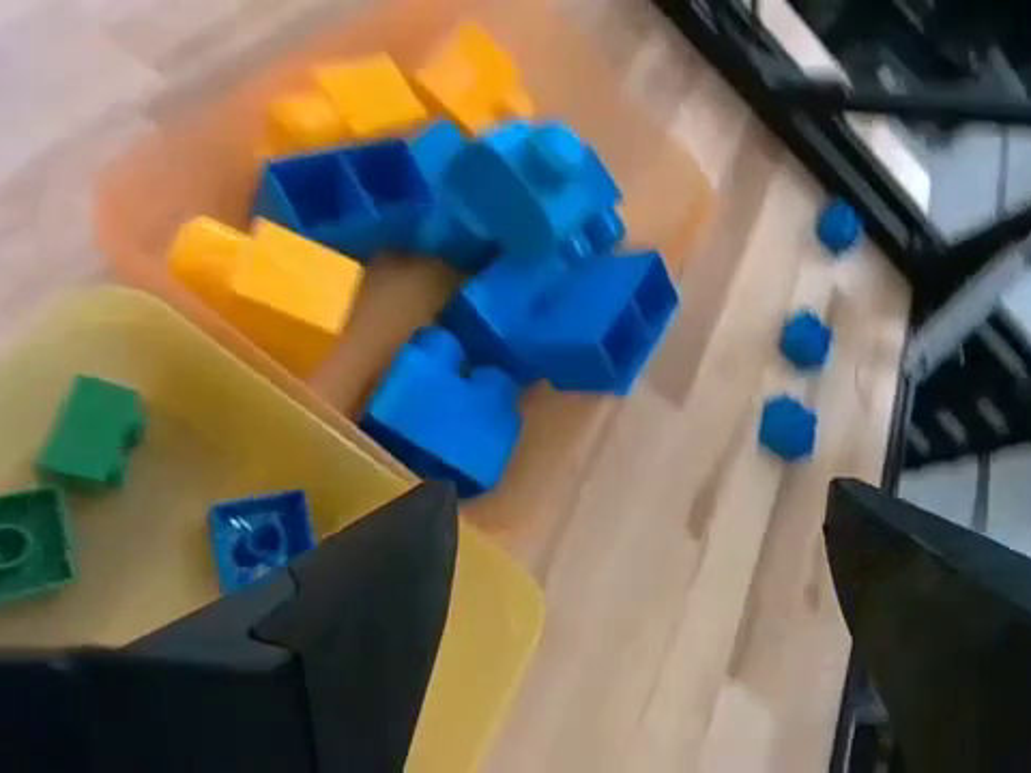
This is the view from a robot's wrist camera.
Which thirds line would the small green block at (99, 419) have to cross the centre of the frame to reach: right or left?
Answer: right
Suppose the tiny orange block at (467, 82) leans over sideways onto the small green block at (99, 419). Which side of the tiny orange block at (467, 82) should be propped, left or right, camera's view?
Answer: left
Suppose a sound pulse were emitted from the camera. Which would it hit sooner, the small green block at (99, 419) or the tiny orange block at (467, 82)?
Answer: the small green block
